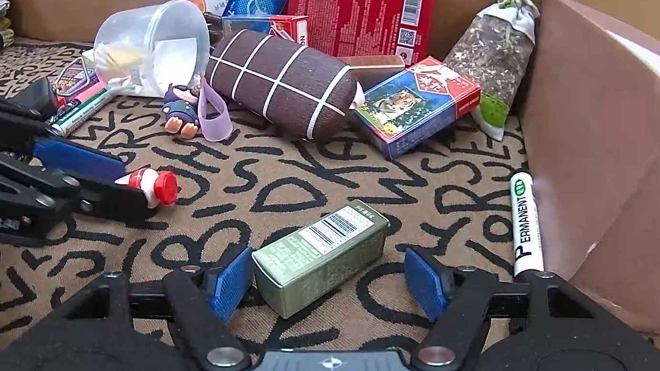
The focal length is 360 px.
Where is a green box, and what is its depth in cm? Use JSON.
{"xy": [322, 256], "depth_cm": 14.3}
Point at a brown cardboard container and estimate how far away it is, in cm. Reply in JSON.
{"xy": [619, 143], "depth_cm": 11.2}
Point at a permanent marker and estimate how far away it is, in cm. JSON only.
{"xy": [526, 225], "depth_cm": 17.7}
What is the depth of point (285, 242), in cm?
14.8
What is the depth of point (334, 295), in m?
0.154
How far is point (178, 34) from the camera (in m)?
0.317
